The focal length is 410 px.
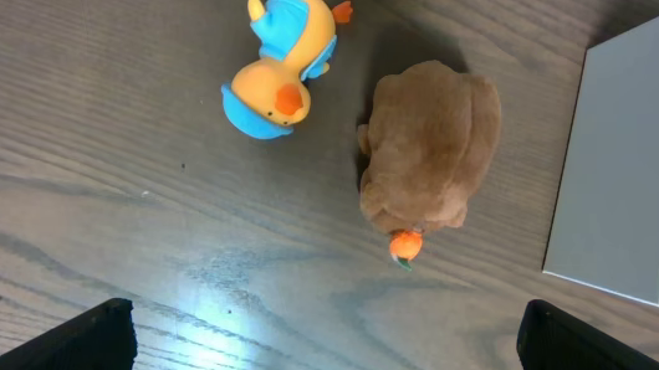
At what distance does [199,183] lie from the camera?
0.290 meters

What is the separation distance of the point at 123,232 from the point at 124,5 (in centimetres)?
16.5

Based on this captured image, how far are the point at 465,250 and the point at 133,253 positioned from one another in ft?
0.806

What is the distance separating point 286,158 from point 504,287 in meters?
0.196

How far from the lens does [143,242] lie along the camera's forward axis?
284 millimetres

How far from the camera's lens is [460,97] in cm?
22.6

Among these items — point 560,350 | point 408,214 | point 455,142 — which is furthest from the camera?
point 408,214

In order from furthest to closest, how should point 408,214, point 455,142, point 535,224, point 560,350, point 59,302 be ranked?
point 535,224 → point 59,302 → point 408,214 → point 455,142 → point 560,350

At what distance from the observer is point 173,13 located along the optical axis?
0.291 meters

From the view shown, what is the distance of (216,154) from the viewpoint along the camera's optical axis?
0.292m

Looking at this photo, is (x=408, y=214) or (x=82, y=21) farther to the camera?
(x=82, y=21)

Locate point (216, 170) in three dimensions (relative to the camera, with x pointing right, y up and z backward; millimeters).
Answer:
(-82, 10, -292)

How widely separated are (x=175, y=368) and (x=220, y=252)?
0.286ft

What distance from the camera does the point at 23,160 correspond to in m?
0.275

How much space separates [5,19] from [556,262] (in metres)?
0.437

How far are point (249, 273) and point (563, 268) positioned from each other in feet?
0.753

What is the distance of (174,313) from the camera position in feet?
0.937

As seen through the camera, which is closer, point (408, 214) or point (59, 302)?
point (408, 214)

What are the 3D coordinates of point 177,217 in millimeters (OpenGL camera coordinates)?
(-109, -24, -287)

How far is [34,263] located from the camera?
0.275 metres

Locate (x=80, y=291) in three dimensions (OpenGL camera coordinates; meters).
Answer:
(-0.175, -0.074, -0.278)

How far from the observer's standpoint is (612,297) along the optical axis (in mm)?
328
